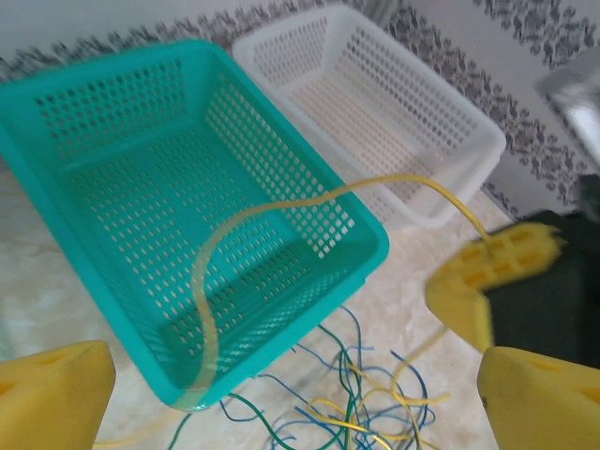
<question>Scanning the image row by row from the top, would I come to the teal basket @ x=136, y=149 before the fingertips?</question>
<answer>yes</answer>
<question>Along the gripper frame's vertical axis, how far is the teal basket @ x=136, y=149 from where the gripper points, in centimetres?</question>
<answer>down by 4.3</answer>
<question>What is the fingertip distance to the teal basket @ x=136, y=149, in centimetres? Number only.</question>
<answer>44.5</answer>
